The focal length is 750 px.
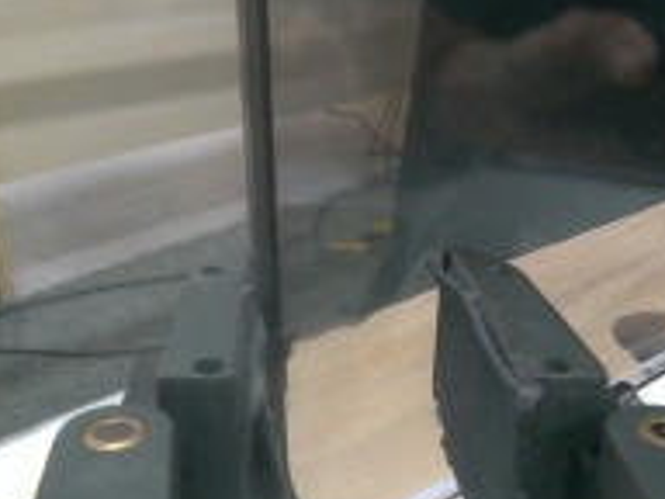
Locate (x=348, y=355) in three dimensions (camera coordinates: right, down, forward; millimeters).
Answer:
(2, 15, 108)

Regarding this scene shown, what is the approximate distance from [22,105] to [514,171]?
1253 mm

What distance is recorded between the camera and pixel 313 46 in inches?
3.50

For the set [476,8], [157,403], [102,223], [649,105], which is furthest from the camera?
[102,223]

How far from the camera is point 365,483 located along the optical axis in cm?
11.9

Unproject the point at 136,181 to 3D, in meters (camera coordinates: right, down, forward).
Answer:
(-0.476, -0.163, 1.798)

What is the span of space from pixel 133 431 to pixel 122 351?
129.2 cm

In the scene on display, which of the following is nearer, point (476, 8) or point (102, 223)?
point (476, 8)

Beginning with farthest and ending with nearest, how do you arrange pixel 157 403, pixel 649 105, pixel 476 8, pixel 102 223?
pixel 102 223, pixel 649 105, pixel 476 8, pixel 157 403

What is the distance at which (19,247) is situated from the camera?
1525 millimetres

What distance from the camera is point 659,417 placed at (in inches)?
2.93

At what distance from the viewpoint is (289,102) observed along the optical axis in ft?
0.292

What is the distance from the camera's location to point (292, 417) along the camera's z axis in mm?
102

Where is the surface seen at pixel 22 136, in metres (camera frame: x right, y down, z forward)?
(-0.532, -0.193, 1.255)

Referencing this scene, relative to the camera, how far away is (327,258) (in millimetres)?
99

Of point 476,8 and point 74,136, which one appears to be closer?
point 476,8

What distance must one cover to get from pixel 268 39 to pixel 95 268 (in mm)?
1494

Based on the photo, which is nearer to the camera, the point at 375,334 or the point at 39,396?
the point at 375,334

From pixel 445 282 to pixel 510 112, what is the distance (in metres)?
0.029

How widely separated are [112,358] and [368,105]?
1267mm

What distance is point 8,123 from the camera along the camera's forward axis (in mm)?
1227

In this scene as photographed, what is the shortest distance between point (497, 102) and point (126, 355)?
126.4cm

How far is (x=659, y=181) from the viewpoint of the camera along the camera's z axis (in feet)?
0.546
